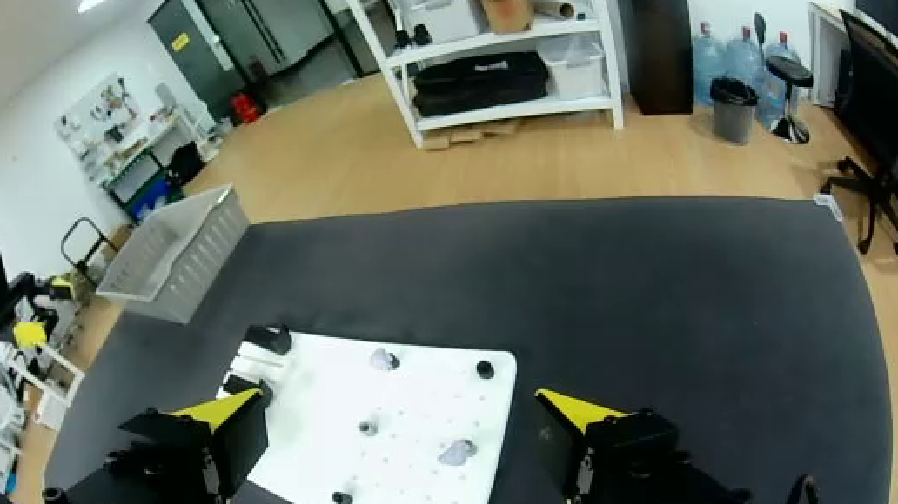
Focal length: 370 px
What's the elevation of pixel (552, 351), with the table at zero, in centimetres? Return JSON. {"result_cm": 0.0}
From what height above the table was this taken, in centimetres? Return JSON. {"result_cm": 25.8}
